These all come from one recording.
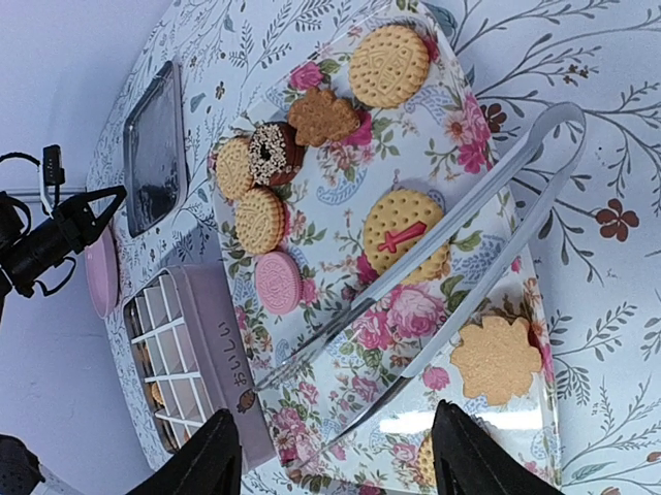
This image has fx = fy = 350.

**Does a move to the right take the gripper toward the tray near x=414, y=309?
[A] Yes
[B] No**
[A] Yes

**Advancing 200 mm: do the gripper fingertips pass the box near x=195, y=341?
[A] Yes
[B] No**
[A] Yes

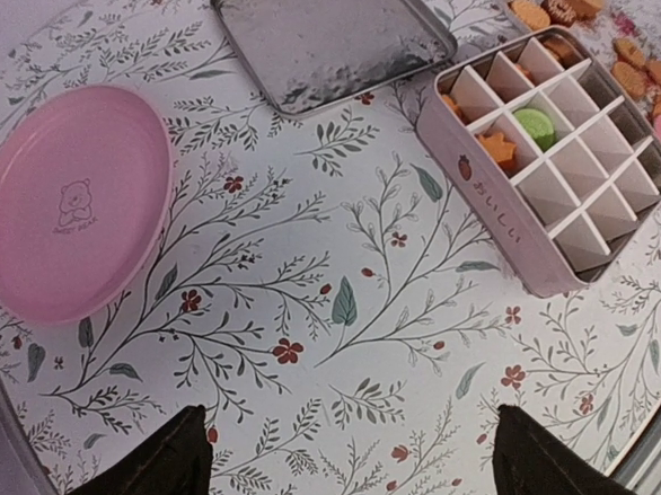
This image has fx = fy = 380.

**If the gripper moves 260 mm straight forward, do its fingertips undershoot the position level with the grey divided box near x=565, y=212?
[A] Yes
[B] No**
[B] No

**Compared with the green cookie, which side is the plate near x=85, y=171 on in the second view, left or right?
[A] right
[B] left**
[B] left

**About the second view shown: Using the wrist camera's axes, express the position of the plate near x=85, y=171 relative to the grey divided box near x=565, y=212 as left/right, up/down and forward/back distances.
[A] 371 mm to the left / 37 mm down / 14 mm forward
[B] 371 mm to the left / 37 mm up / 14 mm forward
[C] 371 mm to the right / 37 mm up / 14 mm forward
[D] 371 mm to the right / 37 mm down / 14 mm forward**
[B] 371 mm to the left / 37 mm up / 14 mm forward

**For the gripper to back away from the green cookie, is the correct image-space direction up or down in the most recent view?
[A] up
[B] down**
[B] down

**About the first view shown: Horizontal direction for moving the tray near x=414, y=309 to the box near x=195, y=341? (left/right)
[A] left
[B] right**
[A] left

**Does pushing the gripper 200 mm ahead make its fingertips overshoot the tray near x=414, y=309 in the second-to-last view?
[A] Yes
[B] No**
[A] Yes

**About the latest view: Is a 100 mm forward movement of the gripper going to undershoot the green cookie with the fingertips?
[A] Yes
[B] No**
[A] Yes

